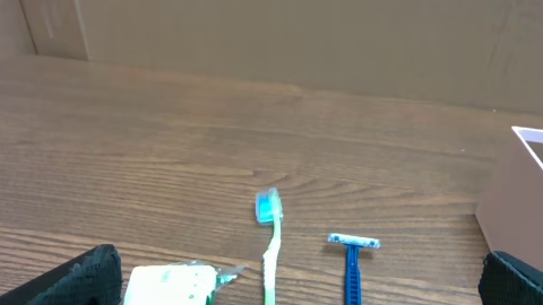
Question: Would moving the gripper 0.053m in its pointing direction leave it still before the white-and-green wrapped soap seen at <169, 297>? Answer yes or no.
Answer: Yes.

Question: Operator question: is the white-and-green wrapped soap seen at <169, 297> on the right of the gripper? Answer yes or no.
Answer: No.

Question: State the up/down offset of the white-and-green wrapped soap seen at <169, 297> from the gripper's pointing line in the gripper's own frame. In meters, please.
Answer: Down by 0.126m.

